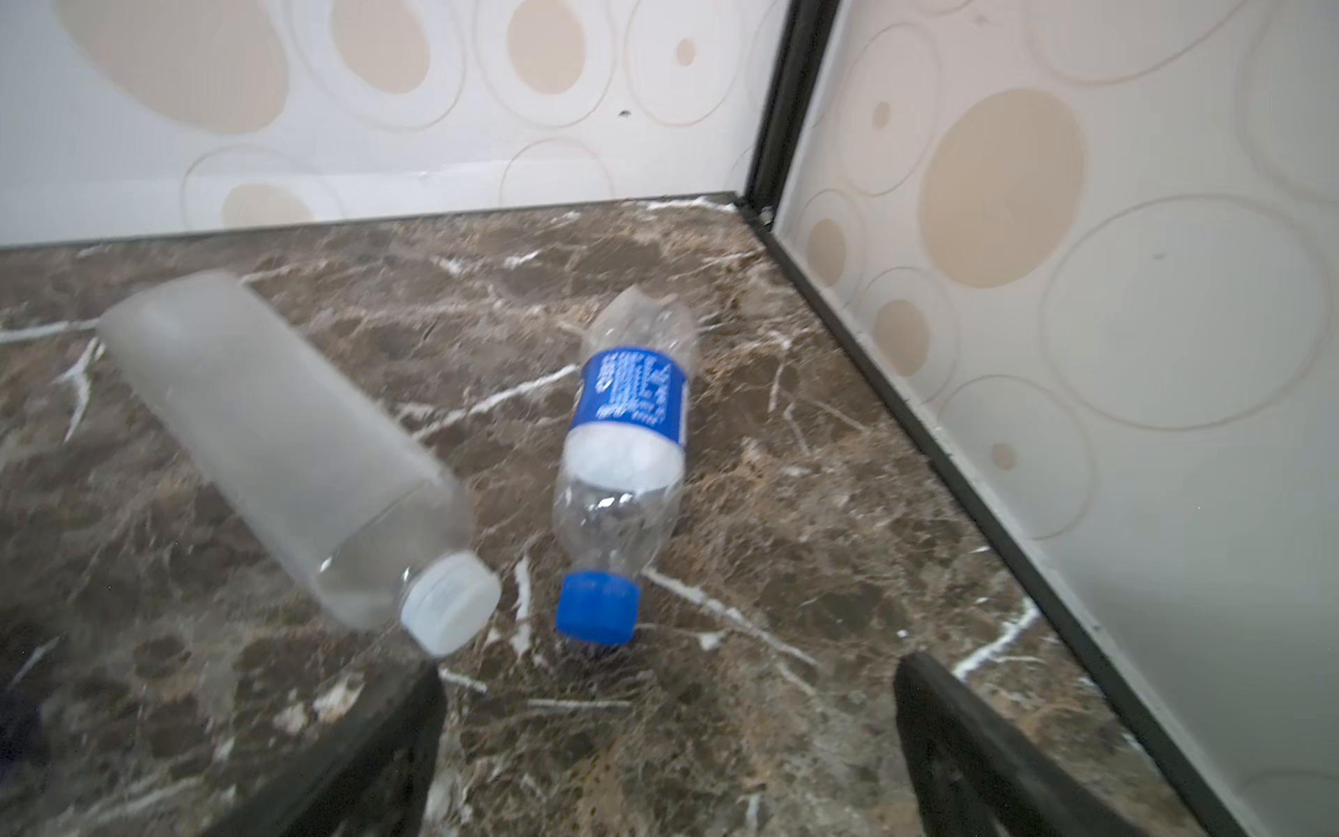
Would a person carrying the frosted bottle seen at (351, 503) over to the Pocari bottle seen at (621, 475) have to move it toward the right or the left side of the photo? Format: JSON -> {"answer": "right"}
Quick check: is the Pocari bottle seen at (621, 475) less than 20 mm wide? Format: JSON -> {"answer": false}
